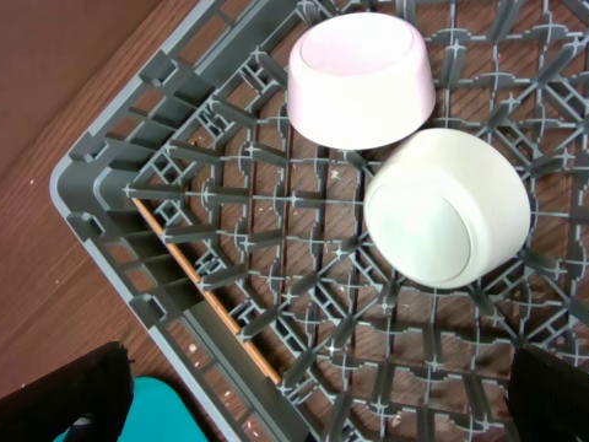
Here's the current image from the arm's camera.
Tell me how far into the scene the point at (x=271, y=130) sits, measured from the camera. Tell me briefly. From where the picture was taken, the point at (x=271, y=130) is about 403 millimetres away.
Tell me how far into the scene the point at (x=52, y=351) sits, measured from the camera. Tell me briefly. From where the picture was taken, the point at (x=52, y=351) is about 502 millimetres away.
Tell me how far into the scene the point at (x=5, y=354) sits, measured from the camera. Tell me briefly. From where the picture was taken, the point at (x=5, y=354) is about 524 millimetres away.
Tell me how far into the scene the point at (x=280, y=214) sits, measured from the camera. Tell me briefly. From where the picture was taken, the point at (x=280, y=214) is about 403 millimetres away.
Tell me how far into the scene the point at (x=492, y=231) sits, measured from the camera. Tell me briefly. From where the picture was taken, the point at (x=492, y=231) is about 240 millimetres away.
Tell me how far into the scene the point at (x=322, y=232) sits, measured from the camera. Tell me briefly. From where the picture was taken, the point at (x=322, y=232) is about 394 millimetres away.
